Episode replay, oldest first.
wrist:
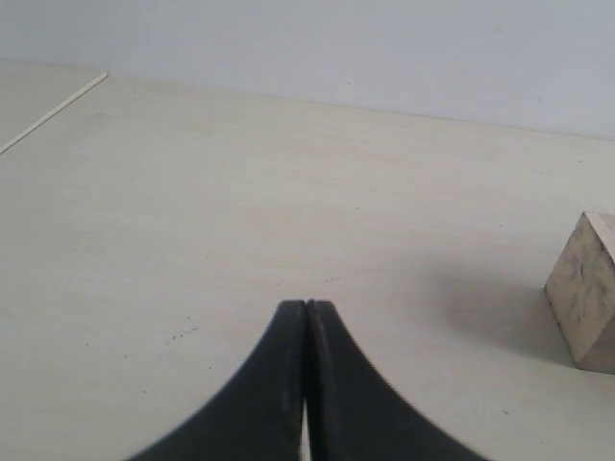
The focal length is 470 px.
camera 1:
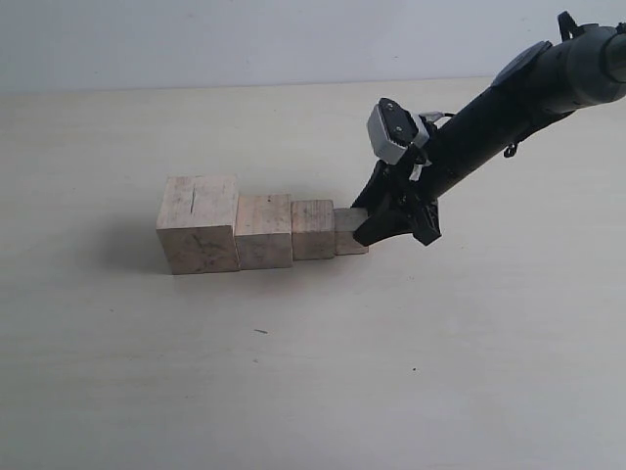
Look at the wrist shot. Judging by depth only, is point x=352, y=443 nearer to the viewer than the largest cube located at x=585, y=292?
yes
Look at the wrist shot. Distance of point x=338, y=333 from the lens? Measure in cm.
9.8 centimeters
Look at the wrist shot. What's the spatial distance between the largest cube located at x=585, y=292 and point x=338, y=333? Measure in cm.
28.5 centimeters
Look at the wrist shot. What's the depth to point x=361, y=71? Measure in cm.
63.5 centimeters
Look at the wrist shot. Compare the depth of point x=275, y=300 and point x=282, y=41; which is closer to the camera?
point x=275, y=300
